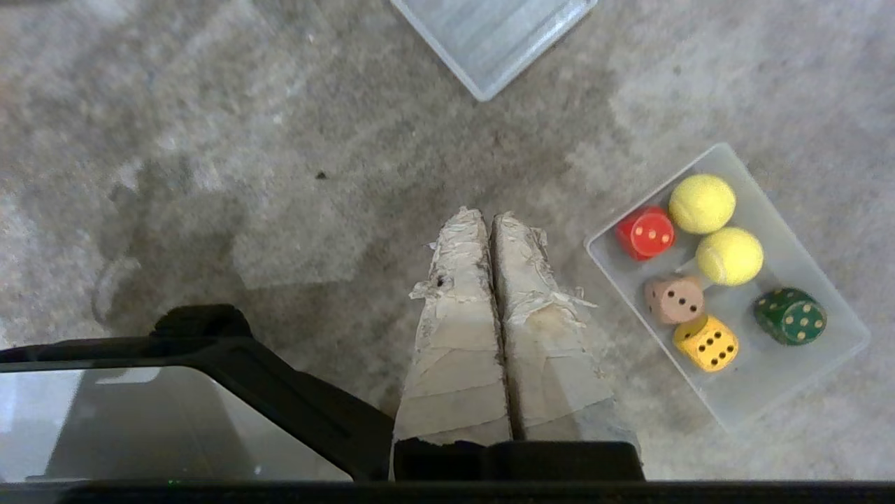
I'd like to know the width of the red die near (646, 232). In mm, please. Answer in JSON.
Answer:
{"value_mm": 55}
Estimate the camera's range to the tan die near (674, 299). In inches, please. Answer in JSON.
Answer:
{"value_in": 19.3}
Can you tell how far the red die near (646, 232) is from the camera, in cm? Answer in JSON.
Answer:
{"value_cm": 48.5}
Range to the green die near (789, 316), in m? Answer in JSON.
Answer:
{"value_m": 0.484}
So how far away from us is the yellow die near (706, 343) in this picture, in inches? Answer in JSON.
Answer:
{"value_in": 19.5}
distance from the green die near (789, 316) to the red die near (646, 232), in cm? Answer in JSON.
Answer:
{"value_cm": 18.1}
